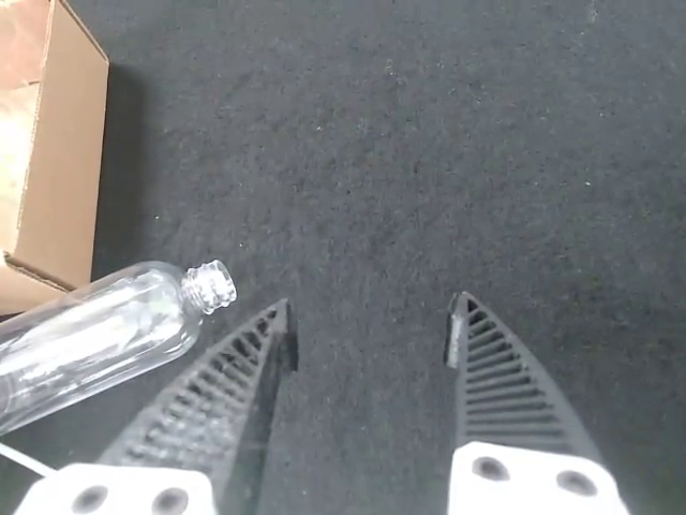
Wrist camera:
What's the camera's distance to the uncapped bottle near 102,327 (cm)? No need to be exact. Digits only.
19
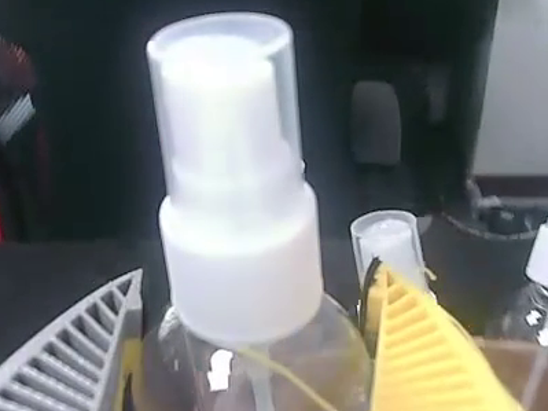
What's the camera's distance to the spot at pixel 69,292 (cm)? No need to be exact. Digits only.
41
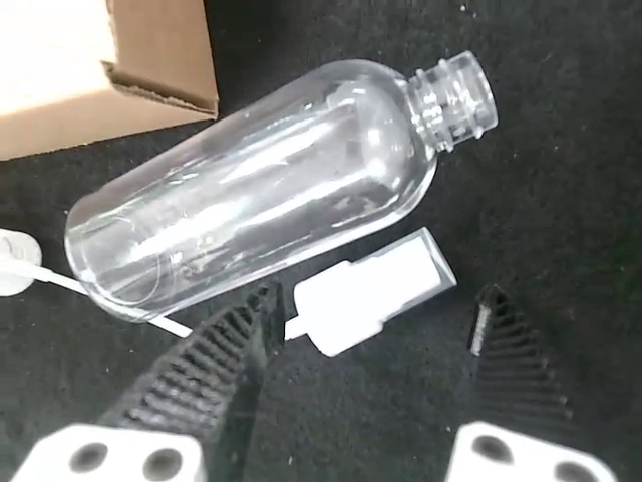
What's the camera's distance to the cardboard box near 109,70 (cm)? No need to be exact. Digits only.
10
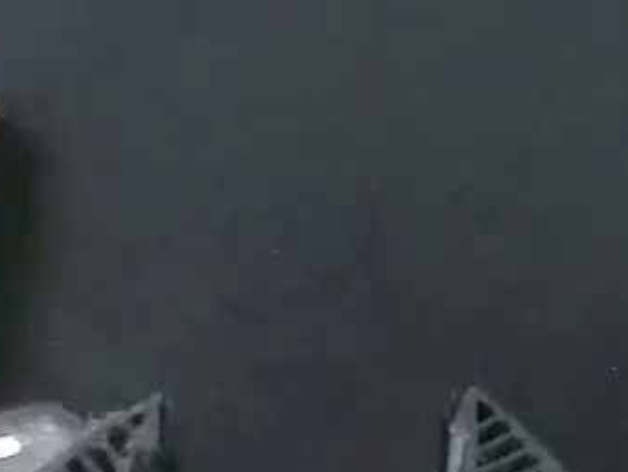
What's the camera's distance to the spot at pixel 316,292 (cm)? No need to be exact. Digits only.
30
